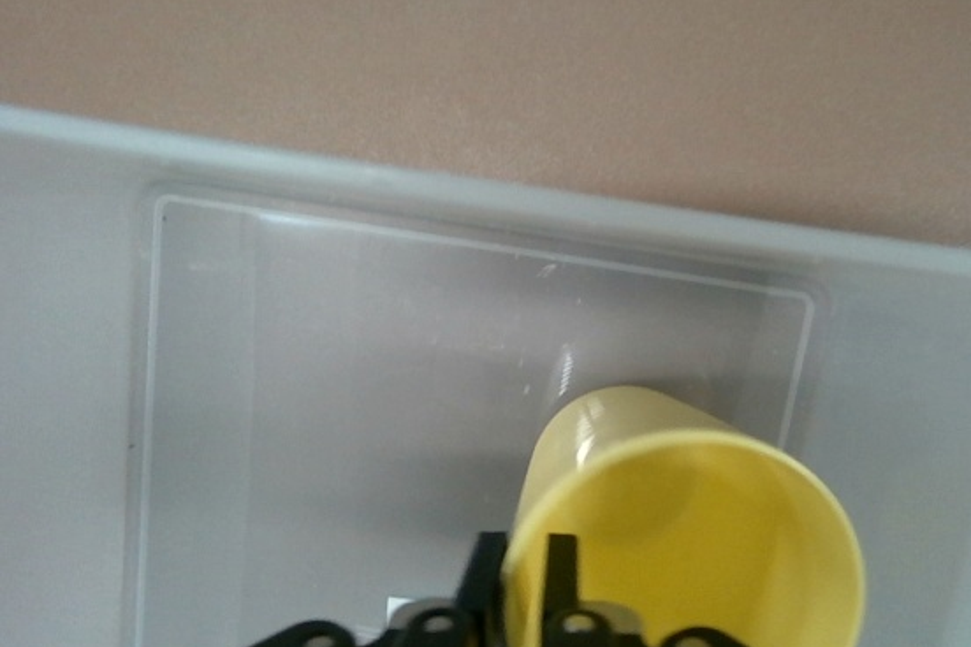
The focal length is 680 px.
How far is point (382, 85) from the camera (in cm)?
20.9
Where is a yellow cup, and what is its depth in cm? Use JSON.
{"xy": [706, 545], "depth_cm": 20.7}
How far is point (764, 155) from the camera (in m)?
0.210
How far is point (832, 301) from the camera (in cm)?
21.7
